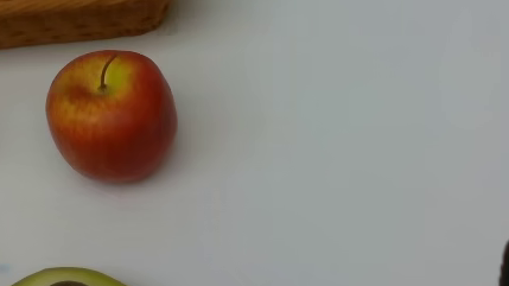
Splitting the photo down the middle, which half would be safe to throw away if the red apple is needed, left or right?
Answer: Right
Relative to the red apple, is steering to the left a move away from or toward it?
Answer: Toward
